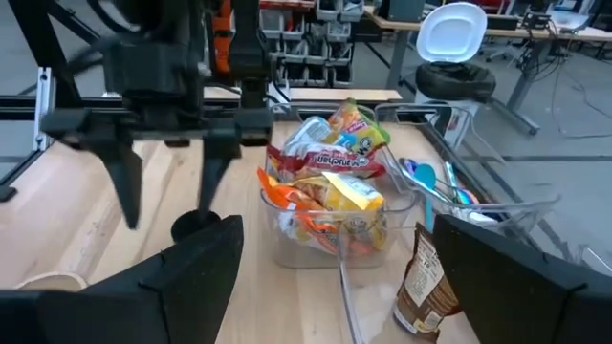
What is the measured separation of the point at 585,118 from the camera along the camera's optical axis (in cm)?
294.8

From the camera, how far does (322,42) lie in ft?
7.327

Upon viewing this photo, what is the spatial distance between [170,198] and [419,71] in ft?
6.313

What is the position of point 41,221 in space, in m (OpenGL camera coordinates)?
(-0.358, -0.062, -0.409)

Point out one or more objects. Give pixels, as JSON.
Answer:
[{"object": "clear containers", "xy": [330, 229]}]

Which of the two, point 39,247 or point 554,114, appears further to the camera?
point 554,114

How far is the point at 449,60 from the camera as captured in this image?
6.716 ft

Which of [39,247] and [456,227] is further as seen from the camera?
[39,247]

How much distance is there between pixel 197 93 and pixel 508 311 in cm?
25.4

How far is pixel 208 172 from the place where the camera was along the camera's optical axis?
0.262m

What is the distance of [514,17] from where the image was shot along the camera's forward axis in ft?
7.187

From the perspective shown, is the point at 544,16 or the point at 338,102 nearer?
the point at 338,102

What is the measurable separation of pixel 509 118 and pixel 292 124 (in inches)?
114.99

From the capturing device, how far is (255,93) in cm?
64.2

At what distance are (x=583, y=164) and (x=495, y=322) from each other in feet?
9.867

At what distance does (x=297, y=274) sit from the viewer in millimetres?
368

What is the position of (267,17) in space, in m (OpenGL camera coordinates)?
(-0.286, 1.083, -2.113)

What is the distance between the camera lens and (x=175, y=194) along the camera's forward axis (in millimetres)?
468
